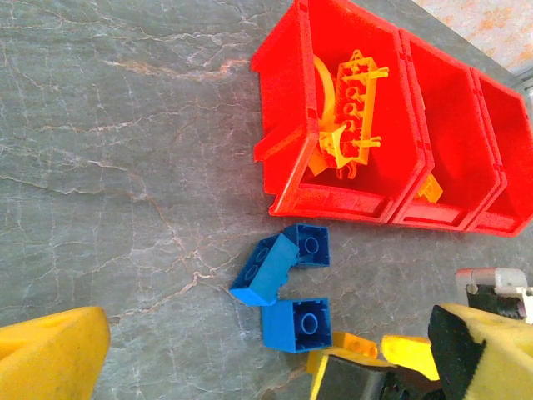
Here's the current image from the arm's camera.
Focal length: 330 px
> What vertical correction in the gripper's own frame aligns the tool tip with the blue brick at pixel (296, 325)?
Down: 96 mm.
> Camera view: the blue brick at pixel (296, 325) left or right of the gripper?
Right.
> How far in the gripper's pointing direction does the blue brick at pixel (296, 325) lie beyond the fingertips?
89 mm.
